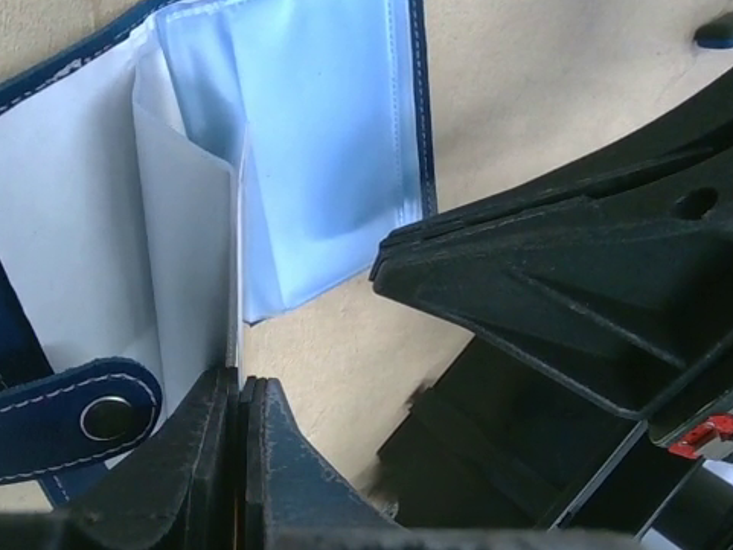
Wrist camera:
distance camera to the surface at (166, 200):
14 cm.
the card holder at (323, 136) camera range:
18 cm.
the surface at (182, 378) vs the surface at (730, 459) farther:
The surface at (730, 459).
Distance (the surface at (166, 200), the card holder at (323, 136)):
6 cm.
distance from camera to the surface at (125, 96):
14 cm.
